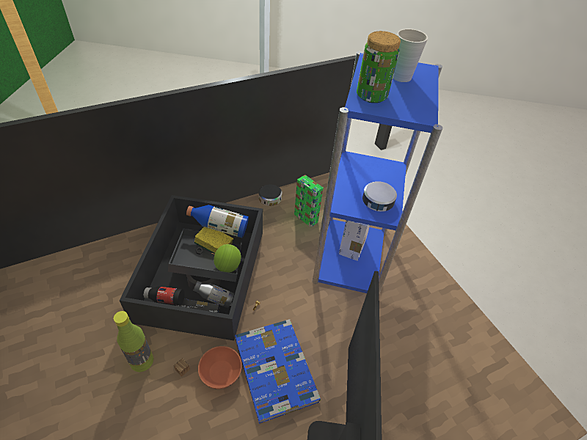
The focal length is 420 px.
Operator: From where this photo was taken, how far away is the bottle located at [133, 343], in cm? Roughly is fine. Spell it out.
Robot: One hundred centimetres.
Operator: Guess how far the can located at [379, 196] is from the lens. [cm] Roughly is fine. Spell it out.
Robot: One hundred nine centimetres.
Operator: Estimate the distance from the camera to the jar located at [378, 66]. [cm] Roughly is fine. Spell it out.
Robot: Eighty-two centimetres.
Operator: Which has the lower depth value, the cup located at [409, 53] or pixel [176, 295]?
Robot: The cup located at [409, 53].
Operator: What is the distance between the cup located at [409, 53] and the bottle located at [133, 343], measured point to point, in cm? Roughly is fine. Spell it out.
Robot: Ninety centimetres.
